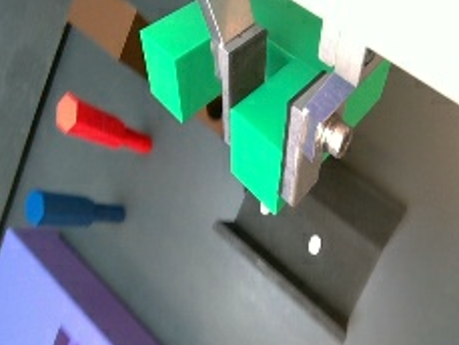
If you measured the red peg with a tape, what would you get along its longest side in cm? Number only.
9.2
